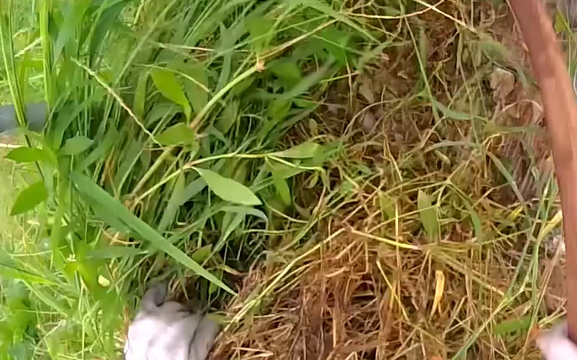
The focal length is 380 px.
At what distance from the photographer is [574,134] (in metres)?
0.219

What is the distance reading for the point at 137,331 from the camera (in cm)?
38.7

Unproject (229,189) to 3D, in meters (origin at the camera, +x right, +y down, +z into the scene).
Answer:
(-0.053, 0.008, 0.339)

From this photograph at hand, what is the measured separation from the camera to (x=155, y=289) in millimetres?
434

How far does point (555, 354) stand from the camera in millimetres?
204

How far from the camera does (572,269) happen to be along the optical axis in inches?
8.37

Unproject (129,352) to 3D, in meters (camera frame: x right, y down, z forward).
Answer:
(-0.187, 0.178, 0.370)

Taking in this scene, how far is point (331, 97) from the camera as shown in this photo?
720 mm

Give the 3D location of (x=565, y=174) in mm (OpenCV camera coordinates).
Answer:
(195, -9, 221)

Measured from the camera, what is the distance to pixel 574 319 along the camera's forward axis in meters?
0.205

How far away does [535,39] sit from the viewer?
0.794ft

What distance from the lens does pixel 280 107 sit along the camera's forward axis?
0.399 m
